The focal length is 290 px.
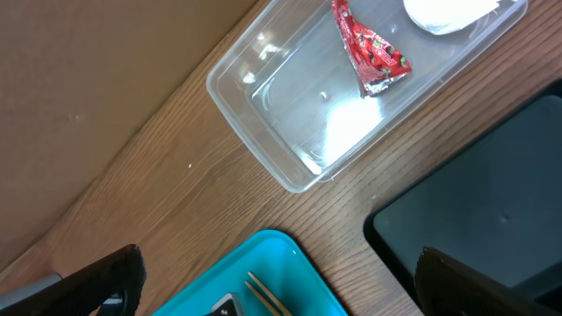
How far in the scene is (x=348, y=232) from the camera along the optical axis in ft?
1.294

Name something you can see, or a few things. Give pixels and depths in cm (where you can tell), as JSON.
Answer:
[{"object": "clear bin", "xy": [290, 123]}, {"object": "white napkin", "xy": [448, 13], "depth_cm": 32.5}, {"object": "red wrapper", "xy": [371, 53], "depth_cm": 36.5}, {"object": "black bin", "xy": [492, 211], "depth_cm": 33.7}]

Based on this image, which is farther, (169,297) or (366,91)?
(169,297)

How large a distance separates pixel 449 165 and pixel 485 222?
0.078 meters

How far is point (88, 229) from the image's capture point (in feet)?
1.863

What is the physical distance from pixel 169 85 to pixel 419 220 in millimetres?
428

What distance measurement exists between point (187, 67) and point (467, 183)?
0.437m

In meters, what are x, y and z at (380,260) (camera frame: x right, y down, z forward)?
(0.136, 0.138, 0.378)

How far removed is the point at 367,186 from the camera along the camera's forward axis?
0.387 metres

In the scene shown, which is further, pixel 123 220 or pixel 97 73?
pixel 123 220

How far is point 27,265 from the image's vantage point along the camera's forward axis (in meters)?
0.632

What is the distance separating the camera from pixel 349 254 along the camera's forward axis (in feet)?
1.289

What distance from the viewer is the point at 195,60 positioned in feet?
1.518

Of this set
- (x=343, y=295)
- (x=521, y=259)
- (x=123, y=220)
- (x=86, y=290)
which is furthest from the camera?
(x=123, y=220)

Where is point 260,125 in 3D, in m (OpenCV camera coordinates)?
(-0.027, -0.048, 0.430)

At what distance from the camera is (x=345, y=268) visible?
1.294ft

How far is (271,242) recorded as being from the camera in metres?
0.430

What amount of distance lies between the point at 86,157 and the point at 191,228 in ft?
0.720
